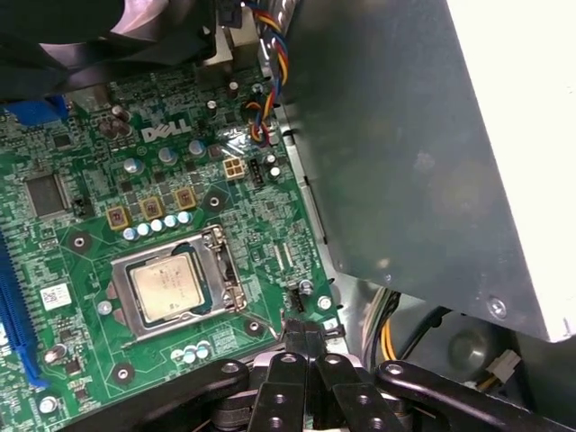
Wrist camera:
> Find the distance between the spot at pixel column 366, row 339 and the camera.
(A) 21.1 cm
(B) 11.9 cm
(A) 21.1 cm
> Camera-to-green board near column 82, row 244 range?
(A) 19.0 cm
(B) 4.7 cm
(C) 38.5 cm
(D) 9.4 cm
(A) 19.0 cm
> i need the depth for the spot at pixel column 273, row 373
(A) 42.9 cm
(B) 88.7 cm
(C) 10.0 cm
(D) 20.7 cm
(C) 10.0 cm
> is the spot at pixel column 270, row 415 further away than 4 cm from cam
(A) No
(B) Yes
(B) Yes
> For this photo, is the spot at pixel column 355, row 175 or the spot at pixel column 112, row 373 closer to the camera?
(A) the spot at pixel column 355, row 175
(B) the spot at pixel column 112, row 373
(A) the spot at pixel column 355, row 175
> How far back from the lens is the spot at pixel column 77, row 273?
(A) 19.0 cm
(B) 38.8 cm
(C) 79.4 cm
(A) 19.0 cm
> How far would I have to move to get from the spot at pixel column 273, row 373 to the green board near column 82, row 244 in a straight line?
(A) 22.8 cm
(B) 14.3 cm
(B) 14.3 cm
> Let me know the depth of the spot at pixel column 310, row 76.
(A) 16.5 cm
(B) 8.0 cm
(A) 16.5 cm
